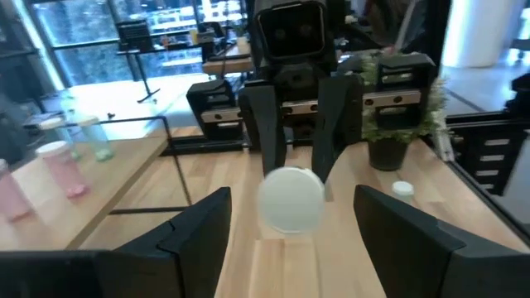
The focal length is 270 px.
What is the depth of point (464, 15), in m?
3.60
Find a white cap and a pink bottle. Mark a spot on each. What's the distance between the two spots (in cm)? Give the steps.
White cap: pixel (291, 195), depth ≈ 10.5 cm
Pink bottle: pixel (54, 152), depth ≈ 27.8 cm
Difference across the image ≈ 23.4 cm
Depth difference = 27.8 - 10.5 = 17.3 cm
Total distance = √(difference across the image² + depth difference²) = √(23.4² + 17.3²) = 29.1 cm
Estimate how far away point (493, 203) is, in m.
0.42
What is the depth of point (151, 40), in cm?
369.5
